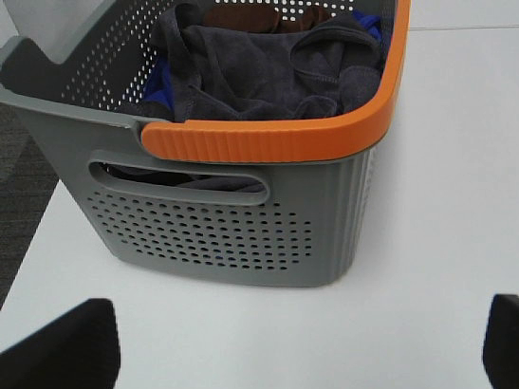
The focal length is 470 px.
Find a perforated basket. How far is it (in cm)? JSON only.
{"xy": [287, 234], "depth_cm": 33.9}
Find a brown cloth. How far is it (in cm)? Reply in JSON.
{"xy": [243, 18], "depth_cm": 56.9}
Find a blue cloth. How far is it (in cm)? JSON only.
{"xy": [372, 23], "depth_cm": 51.7}
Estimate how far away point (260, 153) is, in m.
0.264
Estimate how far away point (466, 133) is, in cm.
54.1
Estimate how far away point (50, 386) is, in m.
0.090
